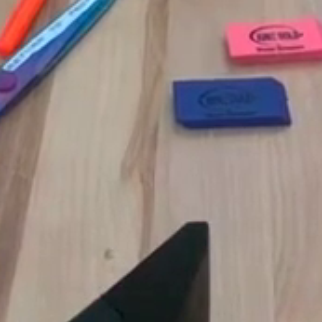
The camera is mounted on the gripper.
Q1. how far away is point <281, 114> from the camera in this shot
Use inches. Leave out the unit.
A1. 9.9

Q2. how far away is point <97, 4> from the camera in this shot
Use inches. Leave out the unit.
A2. 11.2

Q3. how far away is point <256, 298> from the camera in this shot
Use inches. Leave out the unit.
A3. 8.6

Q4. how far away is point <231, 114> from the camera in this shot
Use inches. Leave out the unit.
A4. 9.9

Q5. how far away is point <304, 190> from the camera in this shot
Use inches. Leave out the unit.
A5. 9.4

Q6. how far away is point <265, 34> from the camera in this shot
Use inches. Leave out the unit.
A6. 10.8

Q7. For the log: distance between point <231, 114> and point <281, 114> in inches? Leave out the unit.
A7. 0.8

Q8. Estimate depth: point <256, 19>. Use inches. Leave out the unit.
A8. 11.3

